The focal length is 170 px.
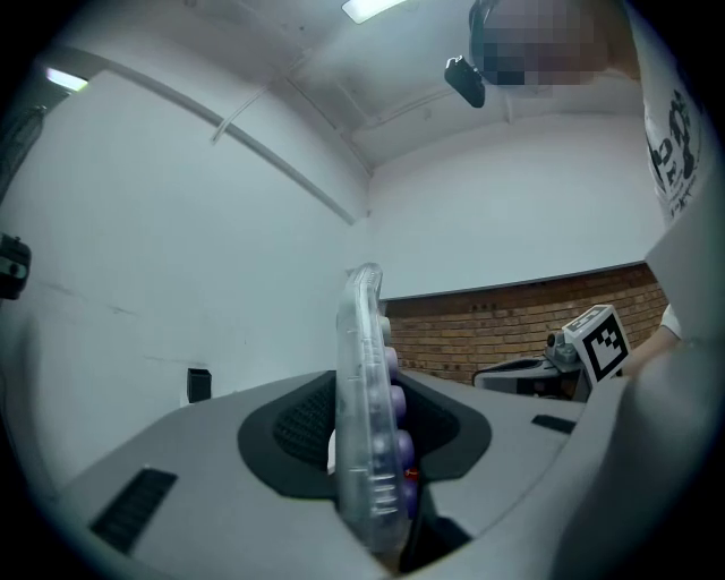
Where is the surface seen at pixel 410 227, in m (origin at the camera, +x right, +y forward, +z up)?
(0.437, 1.505, 0.571)

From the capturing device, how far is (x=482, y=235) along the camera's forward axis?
1135 mm

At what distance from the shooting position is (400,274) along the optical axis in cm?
144.0

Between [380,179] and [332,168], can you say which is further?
[380,179]

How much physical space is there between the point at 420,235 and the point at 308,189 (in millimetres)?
1023

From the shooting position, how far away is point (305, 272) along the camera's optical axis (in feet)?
3.77

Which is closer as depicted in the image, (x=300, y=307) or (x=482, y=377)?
(x=482, y=377)

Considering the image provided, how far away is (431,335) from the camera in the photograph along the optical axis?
1316mm

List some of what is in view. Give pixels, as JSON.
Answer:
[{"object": "calculator", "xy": [367, 407]}]

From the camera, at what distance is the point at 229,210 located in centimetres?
75.6

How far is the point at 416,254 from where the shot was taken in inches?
55.28

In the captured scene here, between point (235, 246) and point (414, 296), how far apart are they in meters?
1.27

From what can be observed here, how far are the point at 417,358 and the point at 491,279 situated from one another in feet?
2.74

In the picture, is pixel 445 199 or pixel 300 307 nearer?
pixel 300 307

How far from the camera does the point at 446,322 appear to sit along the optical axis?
50.25 inches

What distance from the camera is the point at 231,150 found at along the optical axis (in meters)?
0.73

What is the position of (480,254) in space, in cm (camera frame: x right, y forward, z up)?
(87.1, 111.5, 25.6)

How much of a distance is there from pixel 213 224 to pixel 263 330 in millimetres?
624
